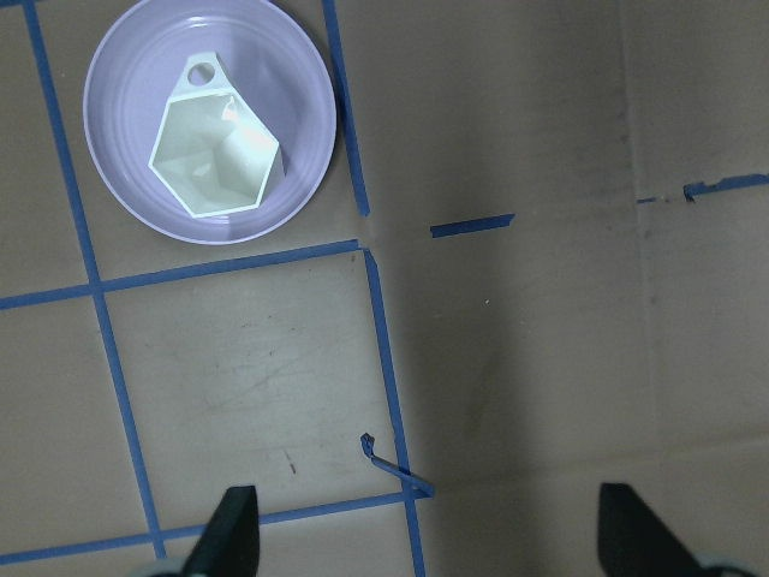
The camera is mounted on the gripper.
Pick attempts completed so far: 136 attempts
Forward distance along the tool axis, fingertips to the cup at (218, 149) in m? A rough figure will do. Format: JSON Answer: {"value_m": 0.29}
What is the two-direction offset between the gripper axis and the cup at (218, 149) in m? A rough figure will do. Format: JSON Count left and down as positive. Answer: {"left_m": 0.15, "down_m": -0.14}
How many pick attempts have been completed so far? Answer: 136 attempts
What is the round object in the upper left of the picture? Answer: A light purple plate
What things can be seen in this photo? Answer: Plate, pale green cup, blue tape, brown surface, dark gripper tips
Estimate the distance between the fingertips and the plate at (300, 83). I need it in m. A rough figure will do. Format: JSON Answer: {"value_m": 0.38}
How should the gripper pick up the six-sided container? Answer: Gently, by its rim or looped tab
